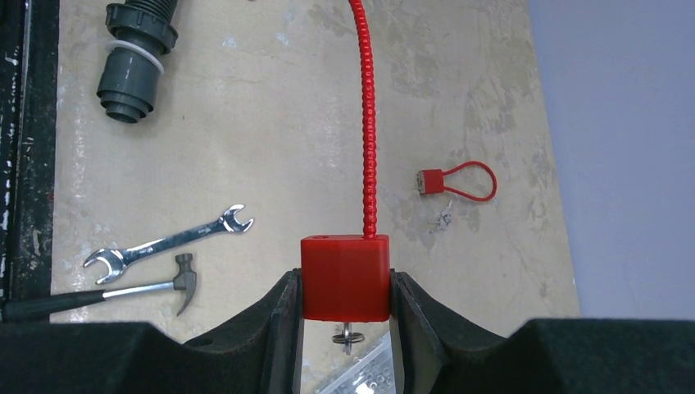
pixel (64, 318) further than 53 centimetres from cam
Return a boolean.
false

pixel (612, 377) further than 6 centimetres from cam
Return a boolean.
false

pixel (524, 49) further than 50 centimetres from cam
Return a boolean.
true

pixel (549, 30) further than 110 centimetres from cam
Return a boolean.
false

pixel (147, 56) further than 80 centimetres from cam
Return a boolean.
false

